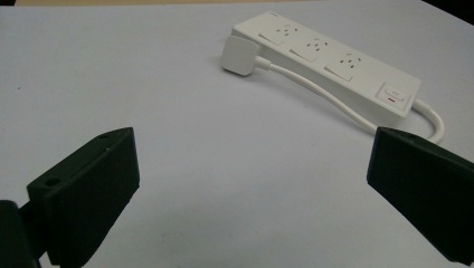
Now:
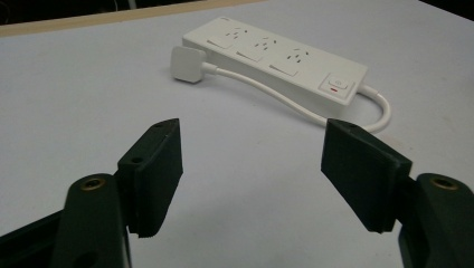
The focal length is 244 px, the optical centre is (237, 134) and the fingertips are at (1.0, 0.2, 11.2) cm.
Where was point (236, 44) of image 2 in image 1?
[288, 41]
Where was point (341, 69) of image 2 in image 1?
[395, 80]
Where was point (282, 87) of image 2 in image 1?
[336, 91]
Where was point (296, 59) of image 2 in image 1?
[350, 64]
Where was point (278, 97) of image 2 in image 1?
[333, 101]
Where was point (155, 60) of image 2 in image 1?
[202, 48]
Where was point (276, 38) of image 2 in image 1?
[327, 40]
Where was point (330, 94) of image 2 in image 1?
[387, 104]
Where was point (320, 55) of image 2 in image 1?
[372, 63]
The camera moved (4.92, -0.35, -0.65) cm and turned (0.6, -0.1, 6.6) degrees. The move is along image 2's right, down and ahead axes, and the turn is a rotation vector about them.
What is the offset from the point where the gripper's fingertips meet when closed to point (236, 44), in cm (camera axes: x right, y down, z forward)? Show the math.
In image 1: (288, 41)
Lens distortion: small
Without the rotation = (288, 41) rotated by (-0.6, 0.1, -6.6) degrees = (277, 39)
Shift in x = 277 - 236 = 41 px
Pixels from centre = 277 - 237 = 40 px
Depth = (focal length * move right - pixels from centre * move ahead) / shift = (244 * 4.92 - 40 * (-0.65)) / 41 = (1200.48 - (-26)) / 41 = 1226.48 / 41 = 29.9 cm
Right of the camera = (x - centre x) * depth / focal length = (236 - 237) * 29.9 / 244 = -0.1 cm
Down from the camera = (y - centre y) * depth / focal length = (44 - 134) * 29.9 / 244 = -11.0 cm
From the fingertips = (right, down, depth) - fingertips = (-0.1, -11.0, 29.9) - (1.0, 0.2, 11.2) = (-1.1, -11.2, 18.7) cm
Between the fingers? no
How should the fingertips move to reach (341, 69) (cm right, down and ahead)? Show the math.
In image 1: (395, 80)
Lens distortion: small
Without the rotation = (395, 80) rotated by (-0.6, 0.1, -6.6) degrees = (388, 65)
Shift in x = 388 - 341 = 47 px
Pixels from centre = 388 - 237 = 151 px
Depth = (focal length * move right - pixels from centre * move ahead) / shift = (244 * 4.92 - 151 * (-0.65)) / 47 = (1200.48 - (-98.15)) / 47 = 1298.63 / 47 = 27.6 cm
Right of the camera ≈ 12.0 cm
Down from the camera ≈ -7.4 cm
From the fingertips = (right, down, depth) - fingertips = (12.0, -7.4, 27.6) - (1.0, 0.2, 11.2) = (11.0, -7.6, 16.4) cm
Between the fingers? no
